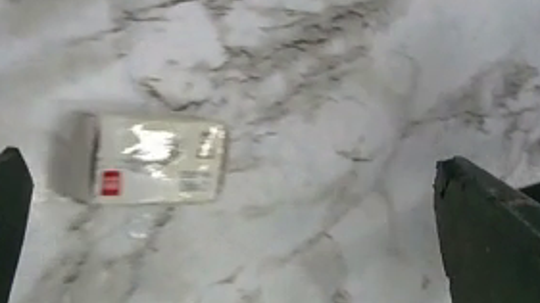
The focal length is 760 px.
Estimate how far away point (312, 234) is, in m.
0.347
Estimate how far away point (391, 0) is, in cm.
37.0
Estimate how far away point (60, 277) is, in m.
0.264
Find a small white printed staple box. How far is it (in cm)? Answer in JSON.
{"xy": [125, 160], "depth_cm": 25.8}
